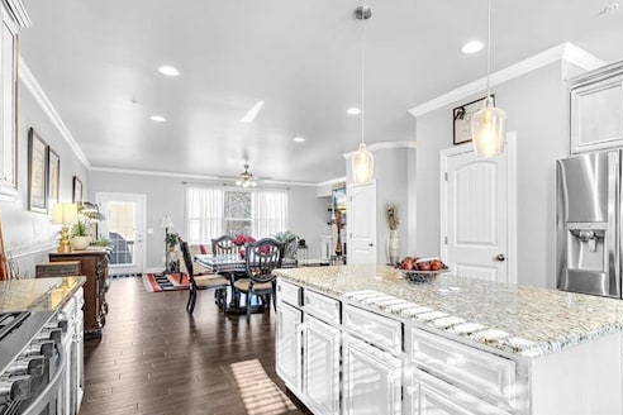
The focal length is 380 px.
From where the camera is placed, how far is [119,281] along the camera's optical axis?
8.43 meters

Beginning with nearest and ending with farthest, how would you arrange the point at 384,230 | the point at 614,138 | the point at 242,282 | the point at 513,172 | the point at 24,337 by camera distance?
the point at 24,337 < the point at 614,138 < the point at 513,172 < the point at 242,282 < the point at 384,230

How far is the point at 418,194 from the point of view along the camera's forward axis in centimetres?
443

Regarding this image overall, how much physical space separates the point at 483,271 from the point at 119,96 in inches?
164

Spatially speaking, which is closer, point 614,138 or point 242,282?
point 614,138

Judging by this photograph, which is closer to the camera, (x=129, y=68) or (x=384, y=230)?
(x=129, y=68)

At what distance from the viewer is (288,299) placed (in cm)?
254

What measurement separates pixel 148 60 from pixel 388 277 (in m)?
2.66

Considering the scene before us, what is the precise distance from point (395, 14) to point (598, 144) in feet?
5.88

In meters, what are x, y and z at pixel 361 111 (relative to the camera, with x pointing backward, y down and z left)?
(-4.57, -1.15, -0.62)

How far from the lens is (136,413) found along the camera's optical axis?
246cm

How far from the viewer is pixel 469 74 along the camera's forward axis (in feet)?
11.1

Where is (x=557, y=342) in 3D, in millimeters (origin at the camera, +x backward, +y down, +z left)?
(-990, 385, -703)

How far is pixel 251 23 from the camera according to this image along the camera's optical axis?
2.69 metres

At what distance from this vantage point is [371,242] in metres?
6.12

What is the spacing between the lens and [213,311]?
5280 millimetres

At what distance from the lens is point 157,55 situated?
323 cm

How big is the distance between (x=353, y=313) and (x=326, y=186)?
9.81 meters

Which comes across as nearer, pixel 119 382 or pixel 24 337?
pixel 24 337

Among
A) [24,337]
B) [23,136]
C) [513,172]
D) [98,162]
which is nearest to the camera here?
[24,337]

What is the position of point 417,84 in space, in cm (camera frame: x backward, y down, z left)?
(-367, -121, -105)

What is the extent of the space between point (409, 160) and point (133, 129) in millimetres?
4203

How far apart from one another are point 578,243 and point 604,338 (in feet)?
5.92
